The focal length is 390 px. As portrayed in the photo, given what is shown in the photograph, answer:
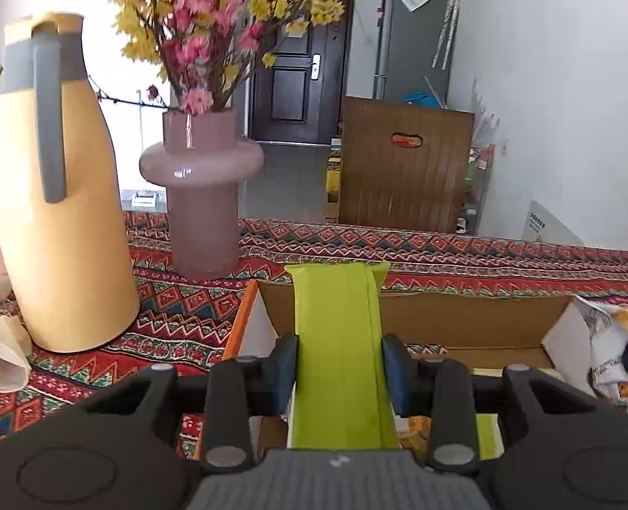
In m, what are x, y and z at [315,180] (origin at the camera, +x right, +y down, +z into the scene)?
(0.013, -0.653, 3.393)

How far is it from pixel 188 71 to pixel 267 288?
229mm

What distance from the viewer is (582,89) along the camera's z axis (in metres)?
1.03

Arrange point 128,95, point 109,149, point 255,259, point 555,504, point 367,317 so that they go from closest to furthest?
point 555,504, point 367,317, point 109,149, point 255,259, point 128,95

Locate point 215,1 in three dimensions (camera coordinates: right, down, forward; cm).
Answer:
(-8.6, -21.0, 26.8)

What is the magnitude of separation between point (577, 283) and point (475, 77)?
6.817 ft

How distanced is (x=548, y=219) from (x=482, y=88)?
43.93 inches

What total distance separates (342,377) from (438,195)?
1095 millimetres

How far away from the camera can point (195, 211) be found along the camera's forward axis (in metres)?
0.43

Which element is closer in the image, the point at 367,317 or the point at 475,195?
the point at 367,317

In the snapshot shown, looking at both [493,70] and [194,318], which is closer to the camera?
[194,318]

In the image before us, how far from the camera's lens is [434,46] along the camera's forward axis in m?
2.55

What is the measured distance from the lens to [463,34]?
230.6 centimetres

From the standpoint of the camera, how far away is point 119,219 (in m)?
0.34

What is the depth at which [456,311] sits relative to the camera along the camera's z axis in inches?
13.62

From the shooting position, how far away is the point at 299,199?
2.97 m

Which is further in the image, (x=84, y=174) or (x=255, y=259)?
(x=255, y=259)

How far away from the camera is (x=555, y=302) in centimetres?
33.8

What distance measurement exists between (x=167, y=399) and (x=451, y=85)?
9.994ft

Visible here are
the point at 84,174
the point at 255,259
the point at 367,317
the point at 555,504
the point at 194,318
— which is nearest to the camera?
the point at 555,504

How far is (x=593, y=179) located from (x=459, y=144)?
482 millimetres

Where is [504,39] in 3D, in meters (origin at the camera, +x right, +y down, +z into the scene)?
(0.985, -1.141, 1.648)

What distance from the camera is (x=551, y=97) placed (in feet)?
4.08
